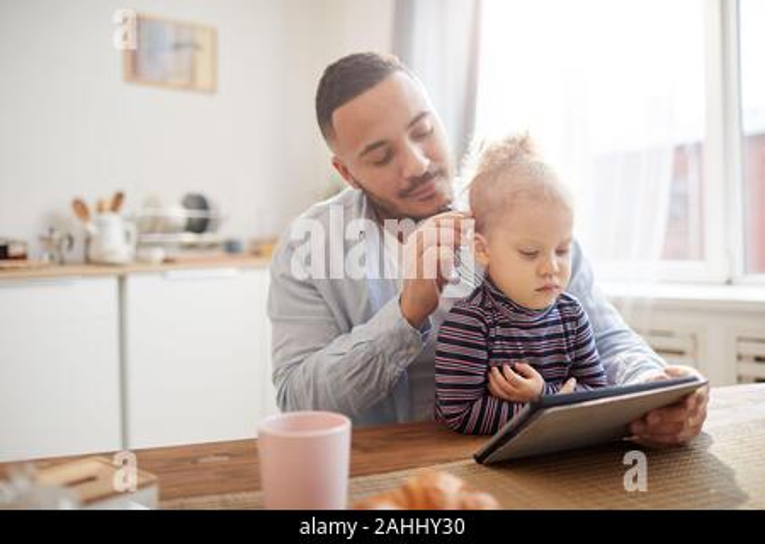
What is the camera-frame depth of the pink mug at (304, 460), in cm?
58.8
